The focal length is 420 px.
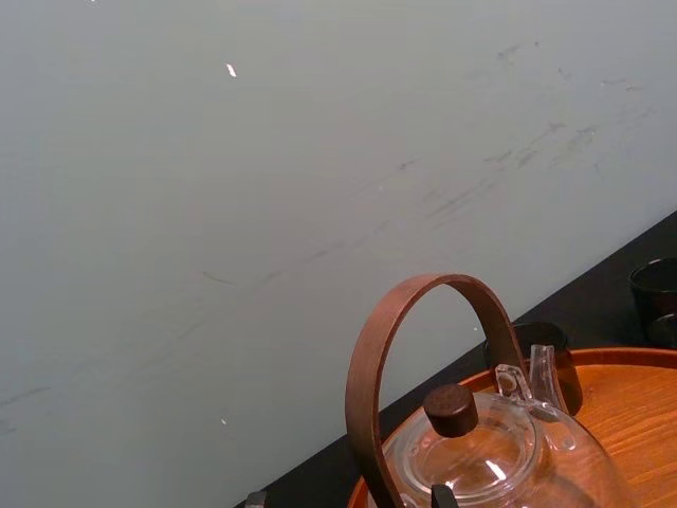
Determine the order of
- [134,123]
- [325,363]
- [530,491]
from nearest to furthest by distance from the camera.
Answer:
[530,491]
[134,123]
[325,363]

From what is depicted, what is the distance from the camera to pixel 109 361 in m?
0.370

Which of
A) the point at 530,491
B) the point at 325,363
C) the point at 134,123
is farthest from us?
the point at 325,363

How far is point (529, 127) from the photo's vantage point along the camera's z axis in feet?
1.504

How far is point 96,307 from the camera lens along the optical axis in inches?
14.12

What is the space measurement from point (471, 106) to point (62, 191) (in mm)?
384

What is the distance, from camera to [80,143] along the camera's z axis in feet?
1.084

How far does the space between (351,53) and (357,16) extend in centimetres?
3.1

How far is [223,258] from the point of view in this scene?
38.3cm

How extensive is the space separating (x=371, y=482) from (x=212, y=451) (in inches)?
11.61

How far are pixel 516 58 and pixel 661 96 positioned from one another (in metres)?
0.228

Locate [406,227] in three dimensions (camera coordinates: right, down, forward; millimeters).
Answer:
(67, -28, 436)

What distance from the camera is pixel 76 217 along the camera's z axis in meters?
0.340

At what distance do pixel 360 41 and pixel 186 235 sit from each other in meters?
0.233

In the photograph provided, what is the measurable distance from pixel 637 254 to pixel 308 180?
1.368 ft

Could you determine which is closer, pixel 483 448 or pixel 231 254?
pixel 483 448

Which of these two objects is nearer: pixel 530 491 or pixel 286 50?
pixel 530 491

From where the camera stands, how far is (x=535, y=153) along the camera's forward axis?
0.469m

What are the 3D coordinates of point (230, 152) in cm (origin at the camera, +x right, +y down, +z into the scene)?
(-9.8, -8.8, 36.6)

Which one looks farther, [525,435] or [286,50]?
[286,50]

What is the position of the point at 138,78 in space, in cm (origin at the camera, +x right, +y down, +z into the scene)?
(-16.3, -14.0, 33.2)

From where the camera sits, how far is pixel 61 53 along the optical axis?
314 mm

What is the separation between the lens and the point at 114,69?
0.326 metres
